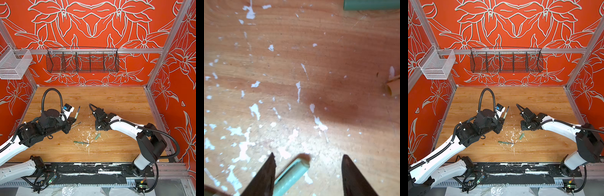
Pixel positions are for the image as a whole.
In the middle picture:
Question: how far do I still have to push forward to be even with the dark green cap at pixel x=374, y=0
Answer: About 3.4 inches

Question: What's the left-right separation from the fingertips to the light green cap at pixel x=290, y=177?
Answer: Left: 0.8 inches

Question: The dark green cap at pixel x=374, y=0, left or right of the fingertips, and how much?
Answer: Right: 2.6 inches

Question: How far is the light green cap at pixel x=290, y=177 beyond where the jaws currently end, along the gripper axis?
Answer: About 1.1 inches

